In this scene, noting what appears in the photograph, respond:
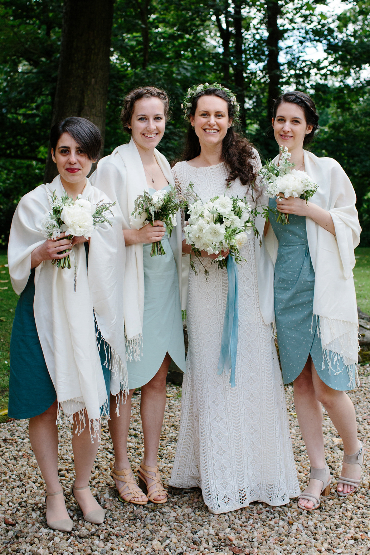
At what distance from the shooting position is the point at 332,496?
3.38 meters

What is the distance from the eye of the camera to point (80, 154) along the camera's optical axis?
9.45 feet

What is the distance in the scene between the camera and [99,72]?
6229 mm

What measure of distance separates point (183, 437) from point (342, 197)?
1847 millimetres

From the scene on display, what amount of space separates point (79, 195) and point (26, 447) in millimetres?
2304

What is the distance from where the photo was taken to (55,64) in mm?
11008

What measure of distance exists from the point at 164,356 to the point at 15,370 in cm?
90

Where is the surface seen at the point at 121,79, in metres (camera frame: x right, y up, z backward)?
(-1.36, 4.22, -11.12)

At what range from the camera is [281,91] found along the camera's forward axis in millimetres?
14460

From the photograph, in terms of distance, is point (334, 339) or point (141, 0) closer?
point (334, 339)

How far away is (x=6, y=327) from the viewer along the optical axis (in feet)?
22.0

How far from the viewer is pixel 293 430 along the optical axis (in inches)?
179

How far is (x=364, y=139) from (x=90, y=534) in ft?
57.7

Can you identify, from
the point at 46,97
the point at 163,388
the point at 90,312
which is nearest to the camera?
the point at 90,312

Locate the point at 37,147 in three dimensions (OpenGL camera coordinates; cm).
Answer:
(-401, 353, -1430)

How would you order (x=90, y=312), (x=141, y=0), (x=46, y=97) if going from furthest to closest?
(x=46, y=97), (x=141, y=0), (x=90, y=312)

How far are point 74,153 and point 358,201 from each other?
63.6 feet

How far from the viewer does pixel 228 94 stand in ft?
11.0

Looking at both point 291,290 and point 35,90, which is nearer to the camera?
point 291,290

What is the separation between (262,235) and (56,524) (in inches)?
82.2

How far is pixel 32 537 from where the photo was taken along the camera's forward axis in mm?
2892

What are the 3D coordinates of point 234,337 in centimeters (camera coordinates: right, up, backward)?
(30, -37, -321)

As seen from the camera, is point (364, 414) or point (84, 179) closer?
point (84, 179)
